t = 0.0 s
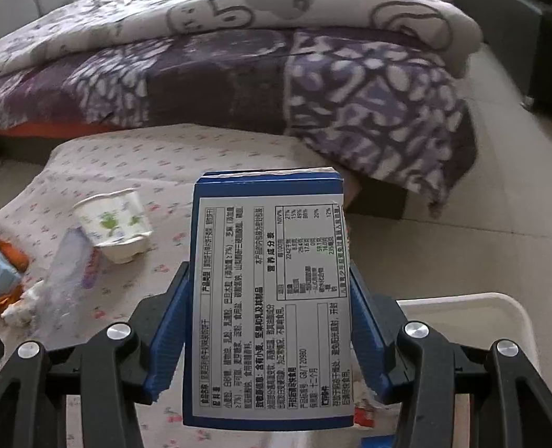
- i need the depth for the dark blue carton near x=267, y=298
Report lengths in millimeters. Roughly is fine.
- 105 millimeters
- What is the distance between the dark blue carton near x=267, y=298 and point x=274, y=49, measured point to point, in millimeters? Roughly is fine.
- 483 millimeters
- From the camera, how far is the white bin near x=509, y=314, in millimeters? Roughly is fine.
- 257 millimeters
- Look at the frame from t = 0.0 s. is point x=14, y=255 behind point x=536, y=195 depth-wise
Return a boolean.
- false
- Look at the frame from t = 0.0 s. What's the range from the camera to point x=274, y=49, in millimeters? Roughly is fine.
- 475 millimeters
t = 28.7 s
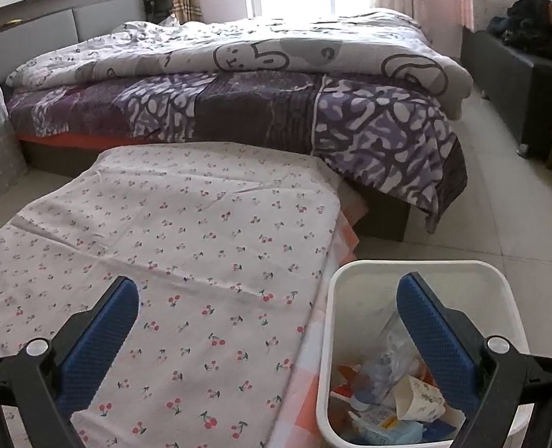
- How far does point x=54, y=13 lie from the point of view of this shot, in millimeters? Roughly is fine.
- 1326 millimeters
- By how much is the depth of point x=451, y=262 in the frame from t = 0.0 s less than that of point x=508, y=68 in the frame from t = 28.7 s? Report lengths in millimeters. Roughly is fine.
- 418 millimeters
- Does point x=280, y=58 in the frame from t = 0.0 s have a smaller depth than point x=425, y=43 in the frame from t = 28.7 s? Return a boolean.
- true
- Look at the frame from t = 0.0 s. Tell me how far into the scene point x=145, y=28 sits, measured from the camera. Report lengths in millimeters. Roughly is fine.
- 606 millimeters
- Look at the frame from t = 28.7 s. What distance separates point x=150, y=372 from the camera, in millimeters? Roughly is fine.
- 284 millimeters
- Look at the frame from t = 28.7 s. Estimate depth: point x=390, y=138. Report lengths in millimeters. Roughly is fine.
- 542 millimeters
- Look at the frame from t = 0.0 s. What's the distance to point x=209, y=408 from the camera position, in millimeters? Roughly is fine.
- 93 millimeters
